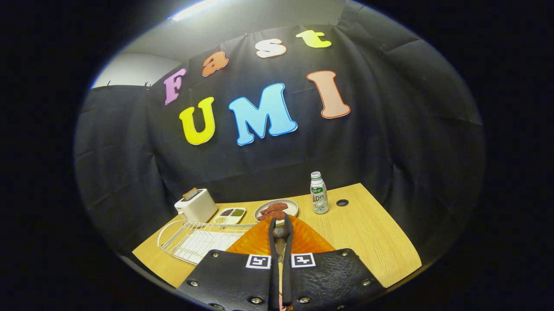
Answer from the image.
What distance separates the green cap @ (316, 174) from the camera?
approximately 48.6 centimetres
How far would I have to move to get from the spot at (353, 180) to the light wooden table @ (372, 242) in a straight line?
approximately 45.3 centimetres
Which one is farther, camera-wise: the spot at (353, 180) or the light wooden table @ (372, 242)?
the spot at (353, 180)
